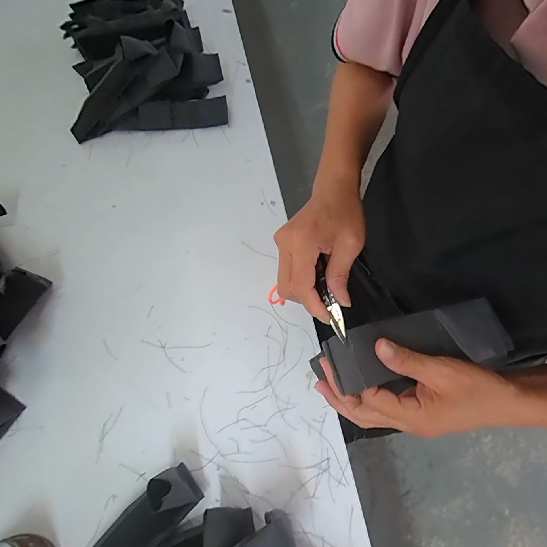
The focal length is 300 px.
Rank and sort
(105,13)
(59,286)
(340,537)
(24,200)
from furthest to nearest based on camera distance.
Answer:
(105,13)
(24,200)
(59,286)
(340,537)

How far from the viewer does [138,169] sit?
499 mm

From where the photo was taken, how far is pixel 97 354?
396 millimetres

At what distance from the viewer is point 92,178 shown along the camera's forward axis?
0.491 metres

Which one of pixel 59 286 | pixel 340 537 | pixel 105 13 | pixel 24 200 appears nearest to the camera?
pixel 340 537

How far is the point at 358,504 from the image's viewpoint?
1.063 feet

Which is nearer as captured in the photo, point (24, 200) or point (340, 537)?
point (340, 537)

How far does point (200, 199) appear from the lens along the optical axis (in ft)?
1.581

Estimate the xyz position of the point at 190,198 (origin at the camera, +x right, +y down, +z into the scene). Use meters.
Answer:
(-0.132, -0.119, 0.484)

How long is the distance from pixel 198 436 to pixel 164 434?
4.0 centimetres

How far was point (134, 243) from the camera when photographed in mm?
456

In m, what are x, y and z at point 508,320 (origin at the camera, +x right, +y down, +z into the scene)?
(0.188, 0.037, 0.243)

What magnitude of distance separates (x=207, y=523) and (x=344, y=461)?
0.154m

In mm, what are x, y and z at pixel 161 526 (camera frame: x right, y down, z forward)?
(-110, 249, 299)

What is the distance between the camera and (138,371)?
0.384m

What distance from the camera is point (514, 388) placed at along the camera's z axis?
0.215m

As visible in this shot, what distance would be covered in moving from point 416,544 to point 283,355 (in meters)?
0.998

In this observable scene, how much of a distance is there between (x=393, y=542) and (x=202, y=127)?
1238mm

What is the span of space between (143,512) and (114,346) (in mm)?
187

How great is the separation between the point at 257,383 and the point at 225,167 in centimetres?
33.7

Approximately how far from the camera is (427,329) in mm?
250

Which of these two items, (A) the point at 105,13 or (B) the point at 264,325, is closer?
(B) the point at 264,325

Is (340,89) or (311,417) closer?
(340,89)
